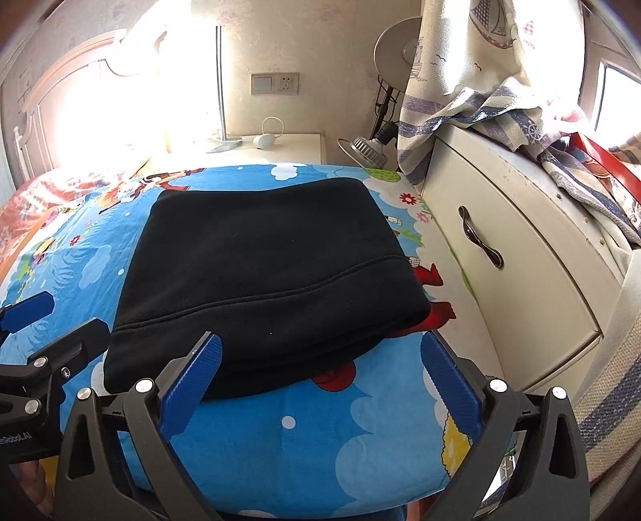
distant one of the surface at (197, 131), the clip lamp seen at (364, 148): surface at (197, 131)
camera-to-dark handle seen at (472, 232) distance (m): 0.283
the white cabinet seen at (520, 261) z-depth (m): 0.211
3D distance between the clip lamp seen at (364, 148) and the dark handle seen at (472, 232) (m): 0.433
nearer item, the surface at (452, 276) vs the surface at (158, 147): surface at (452, 276)
